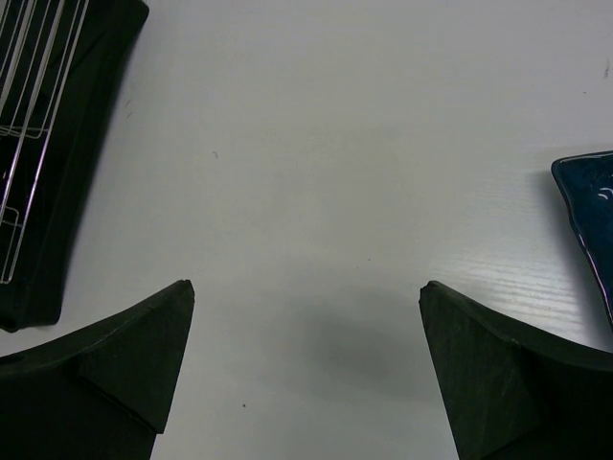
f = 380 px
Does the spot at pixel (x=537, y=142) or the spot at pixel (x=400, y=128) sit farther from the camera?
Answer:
spot at pixel (x=400, y=128)
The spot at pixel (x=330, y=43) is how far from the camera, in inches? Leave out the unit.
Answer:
13.9
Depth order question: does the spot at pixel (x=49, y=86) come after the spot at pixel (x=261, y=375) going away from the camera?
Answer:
Yep
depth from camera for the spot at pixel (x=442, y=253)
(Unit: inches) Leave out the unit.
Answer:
11.2
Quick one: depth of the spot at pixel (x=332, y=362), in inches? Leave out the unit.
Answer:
11.9
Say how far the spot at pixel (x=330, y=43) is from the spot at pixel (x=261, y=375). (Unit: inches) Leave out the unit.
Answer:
12.2
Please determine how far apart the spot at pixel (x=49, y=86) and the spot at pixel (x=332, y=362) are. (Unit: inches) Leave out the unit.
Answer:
16.6
